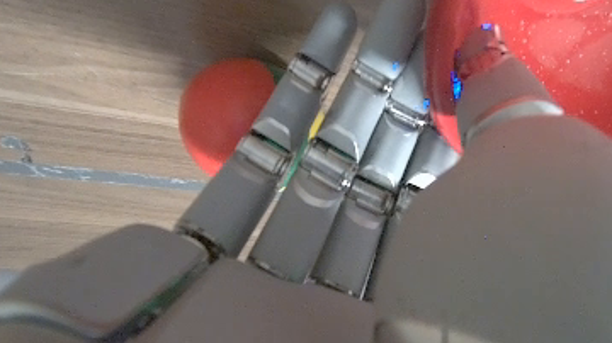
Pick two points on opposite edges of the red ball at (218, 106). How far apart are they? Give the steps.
Actual span ≈ 4.5 cm
Edges: (187, 150), (253, 59)
Apparent span = √((253 - 187)² + (150 - 59)²) = 112 px
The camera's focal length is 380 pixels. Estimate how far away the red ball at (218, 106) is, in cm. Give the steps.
Depth = focal length × actual span / apparent span = 380 × 4.5 / 112 = 15.3 cm
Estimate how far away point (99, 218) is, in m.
0.325
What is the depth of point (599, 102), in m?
0.146
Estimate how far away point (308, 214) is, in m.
0.104
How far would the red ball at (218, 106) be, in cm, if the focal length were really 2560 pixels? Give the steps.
Depth = focal length × actual span / apparent span = 2560 × 4.5 / 112 = 102.9 cm
